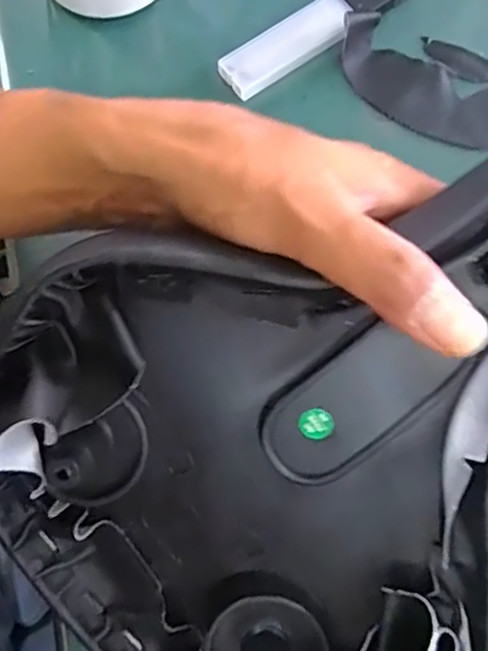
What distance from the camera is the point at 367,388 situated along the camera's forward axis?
20.4 centimetres

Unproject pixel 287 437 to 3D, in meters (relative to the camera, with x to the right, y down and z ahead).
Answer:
(0.013, 0.034, 0.208)

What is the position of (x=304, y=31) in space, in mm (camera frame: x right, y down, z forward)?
(33, -160, 323)

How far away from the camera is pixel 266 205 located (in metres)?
0.173

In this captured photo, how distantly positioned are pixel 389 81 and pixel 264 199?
0.196m

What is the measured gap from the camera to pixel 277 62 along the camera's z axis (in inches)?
12.60

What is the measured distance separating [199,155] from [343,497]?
121mm

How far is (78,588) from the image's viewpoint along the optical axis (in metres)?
0.234

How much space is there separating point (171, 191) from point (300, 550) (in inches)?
4.98

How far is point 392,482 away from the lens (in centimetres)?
21.3

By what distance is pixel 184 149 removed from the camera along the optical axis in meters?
0.182

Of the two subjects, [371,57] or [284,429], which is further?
[371,57]

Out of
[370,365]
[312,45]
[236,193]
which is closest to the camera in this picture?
[236,193]

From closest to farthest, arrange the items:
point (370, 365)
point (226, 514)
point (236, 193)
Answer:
point (236, 193) → point (370, 365) → point (226, 514)

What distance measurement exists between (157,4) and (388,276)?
259 millimetres

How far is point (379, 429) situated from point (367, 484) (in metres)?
0.021

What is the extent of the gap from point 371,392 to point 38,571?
12.9cm

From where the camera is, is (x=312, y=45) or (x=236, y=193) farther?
(x=312, y=45)

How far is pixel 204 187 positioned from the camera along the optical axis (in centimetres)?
17.9

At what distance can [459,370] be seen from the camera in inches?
7.97

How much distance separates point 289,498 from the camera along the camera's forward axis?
220 mm

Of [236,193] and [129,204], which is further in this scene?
[129,204]

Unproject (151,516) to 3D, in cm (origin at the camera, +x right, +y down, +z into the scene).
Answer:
(-3.2, 6.4, 22.6)
